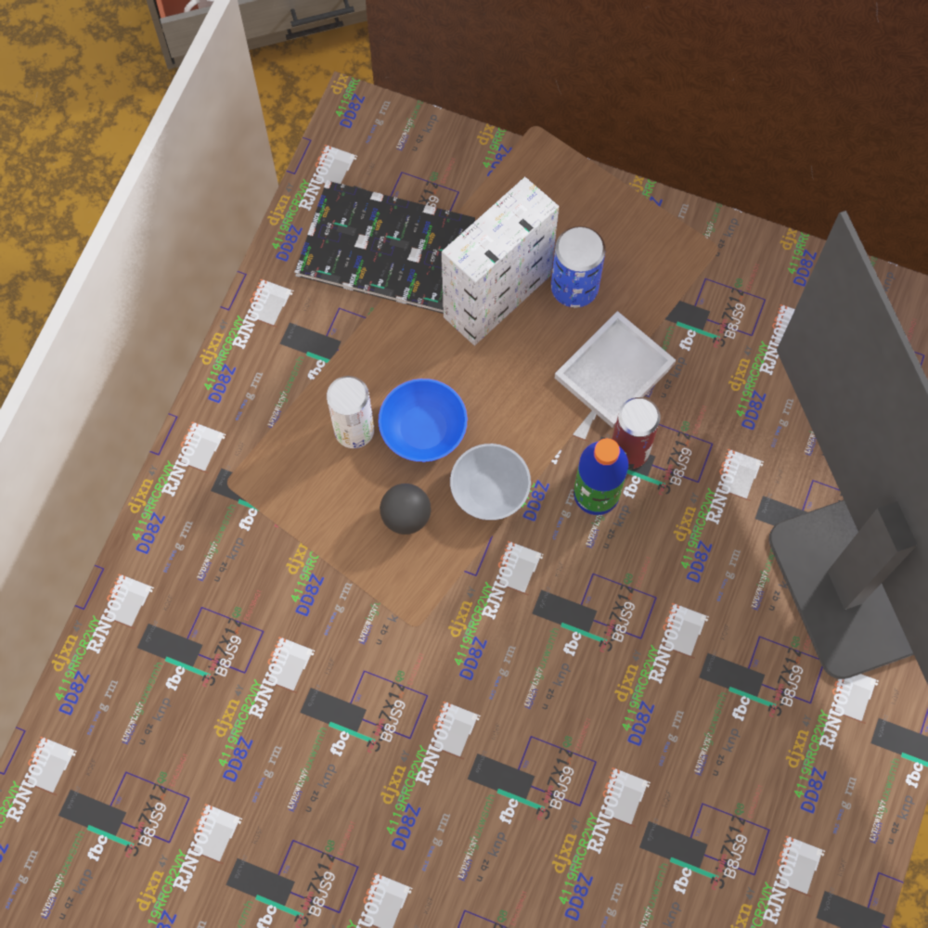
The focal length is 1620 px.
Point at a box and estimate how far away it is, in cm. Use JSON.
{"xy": [498, 261], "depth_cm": 203.6}
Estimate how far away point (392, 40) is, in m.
2.49
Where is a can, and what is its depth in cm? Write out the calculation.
Pixel: (351, 411)
Edges: (331, 415), (370, 408)
Span in the image = √((370 - 331)² + (415 - 408)²) = 40 px
Physical span ≈ 5.1 cm
Distance = focal length · physical span / span in the image = 1620 · 5.1 / 40 = 206.6 cm
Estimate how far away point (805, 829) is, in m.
2.00
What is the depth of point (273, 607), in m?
2.10
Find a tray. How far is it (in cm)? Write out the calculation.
Pixel: (614, 367)
Edges: (583, 401), (647, 336)
Span in the image = √((647 - 583)² + (401 - 336)²) = 91 px
Physical span ≈ 13.0 cm
Distance = focal length · physical span / span in the image = 1620 · 13.0 / 91 = 231.4 cm
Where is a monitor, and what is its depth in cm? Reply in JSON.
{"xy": [869, 463], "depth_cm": 190.2}
